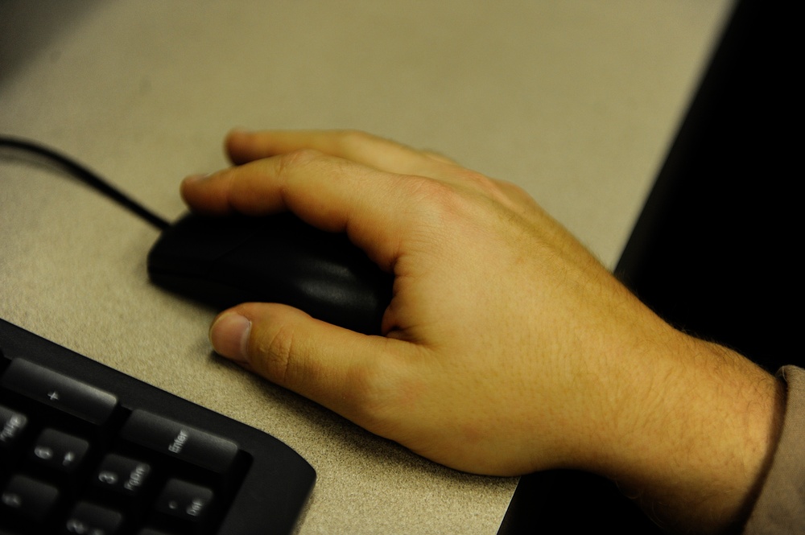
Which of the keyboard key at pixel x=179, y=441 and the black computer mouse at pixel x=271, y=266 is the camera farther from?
The black computer mouse is further.
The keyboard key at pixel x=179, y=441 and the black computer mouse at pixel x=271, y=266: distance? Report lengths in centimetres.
It's about 7.8 centimetres.
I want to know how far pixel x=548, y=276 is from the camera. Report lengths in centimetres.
Its depth is about 36.0 centimetres.
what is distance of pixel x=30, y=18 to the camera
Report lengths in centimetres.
About 43.9 centimetres.
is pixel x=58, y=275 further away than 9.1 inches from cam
Yes
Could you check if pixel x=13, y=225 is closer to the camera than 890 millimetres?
Yes
